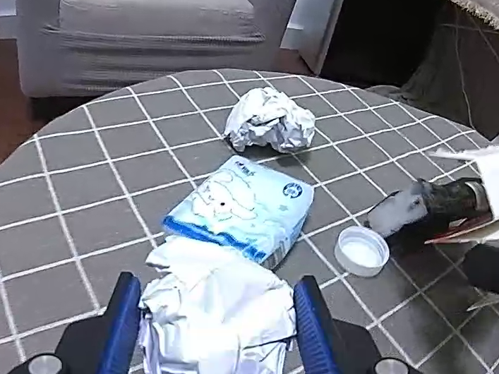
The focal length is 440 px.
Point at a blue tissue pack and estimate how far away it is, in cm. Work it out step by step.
Position in the image: (241, 218)
Endpoints: (192, 191), (302, 228)
Size in pixels = √((302 − 192)² + (228 − 191)²) = 116 px
True size ≈ 6.1 cm
Distance from the camera = focal length × true size ÷ size in pixels = 440 × 6.1 ÷ 116 = 23.1 cm
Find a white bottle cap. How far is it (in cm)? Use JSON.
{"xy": [363, 248], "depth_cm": 23.8}
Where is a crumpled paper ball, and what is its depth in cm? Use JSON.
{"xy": [217, 336], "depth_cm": 9.9}
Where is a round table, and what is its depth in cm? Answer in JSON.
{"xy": [51, 245], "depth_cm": 20.7}
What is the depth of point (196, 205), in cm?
22.4
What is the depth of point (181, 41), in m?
1.016
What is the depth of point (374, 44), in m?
1.542
